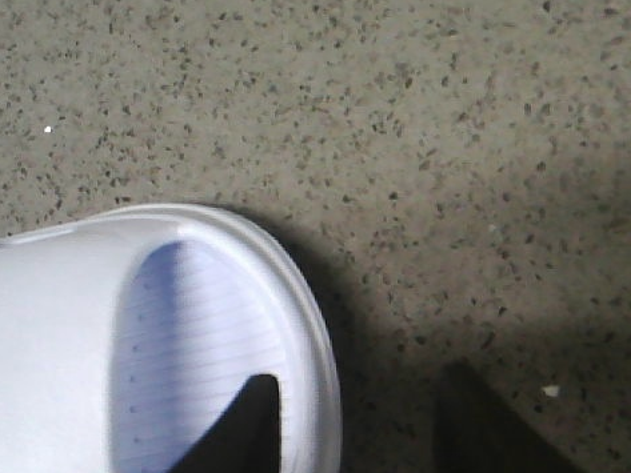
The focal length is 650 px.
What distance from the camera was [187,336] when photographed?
17.2 centimetres

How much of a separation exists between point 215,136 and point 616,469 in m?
0.145

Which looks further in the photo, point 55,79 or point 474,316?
point 55,79

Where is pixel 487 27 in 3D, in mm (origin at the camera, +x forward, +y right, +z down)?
(180, 48, -58)

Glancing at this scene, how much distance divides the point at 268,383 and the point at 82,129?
0.508 ft

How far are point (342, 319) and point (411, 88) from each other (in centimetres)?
6.8

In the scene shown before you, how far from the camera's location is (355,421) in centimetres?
16.9

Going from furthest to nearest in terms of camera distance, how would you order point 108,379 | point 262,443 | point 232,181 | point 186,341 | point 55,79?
point 55,79 → point 232,181 → point 186,341 → point 108,379 → point 262,443

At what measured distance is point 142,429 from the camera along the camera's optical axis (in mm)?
161

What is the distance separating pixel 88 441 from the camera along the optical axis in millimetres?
146

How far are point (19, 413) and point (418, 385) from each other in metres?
0.093

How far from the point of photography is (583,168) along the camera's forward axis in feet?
0.525

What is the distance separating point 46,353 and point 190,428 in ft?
0.124

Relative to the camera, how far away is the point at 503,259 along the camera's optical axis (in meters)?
0.163

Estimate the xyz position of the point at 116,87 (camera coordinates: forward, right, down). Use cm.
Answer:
(23.0, -6.8, -5.1)

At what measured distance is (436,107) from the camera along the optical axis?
18.0cm

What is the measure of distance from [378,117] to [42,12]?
0.146m

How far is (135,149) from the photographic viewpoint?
0.220 meters

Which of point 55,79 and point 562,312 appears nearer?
point 562,312

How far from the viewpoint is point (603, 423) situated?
0.475 ft

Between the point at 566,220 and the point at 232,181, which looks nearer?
the point at 566,220

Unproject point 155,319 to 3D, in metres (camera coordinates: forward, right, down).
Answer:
(0.174, -0.042, 0.022)

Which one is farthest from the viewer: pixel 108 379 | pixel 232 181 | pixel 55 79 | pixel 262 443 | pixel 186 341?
pixel 55 79
